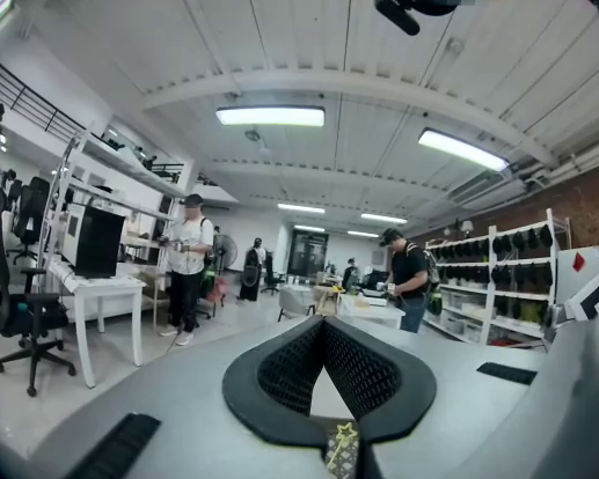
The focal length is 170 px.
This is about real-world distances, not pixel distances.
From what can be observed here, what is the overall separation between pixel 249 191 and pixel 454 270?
5064 mm

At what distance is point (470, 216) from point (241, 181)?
5.225m

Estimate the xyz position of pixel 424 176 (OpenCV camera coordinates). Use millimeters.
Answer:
(2123, -1074, 2434)

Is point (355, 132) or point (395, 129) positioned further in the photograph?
point (355, 132)

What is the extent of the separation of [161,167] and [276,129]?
6.820 m

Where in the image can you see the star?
(347, 435)

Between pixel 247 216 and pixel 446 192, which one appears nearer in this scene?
pixel 446 192

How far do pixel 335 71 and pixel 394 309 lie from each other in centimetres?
239.1

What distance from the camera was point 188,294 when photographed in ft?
5.810

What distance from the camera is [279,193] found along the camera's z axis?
14.711ft

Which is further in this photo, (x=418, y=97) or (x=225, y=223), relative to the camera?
(x=225, y=223)

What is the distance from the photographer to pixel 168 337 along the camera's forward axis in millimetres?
1592

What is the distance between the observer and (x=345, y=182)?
9.967 ft

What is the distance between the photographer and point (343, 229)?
15.444ft

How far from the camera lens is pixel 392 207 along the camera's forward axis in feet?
13.388

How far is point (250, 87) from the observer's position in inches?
51.29

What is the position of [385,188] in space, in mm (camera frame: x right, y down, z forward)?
(1604, -970, 2963)

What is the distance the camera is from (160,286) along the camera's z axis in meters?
2.095
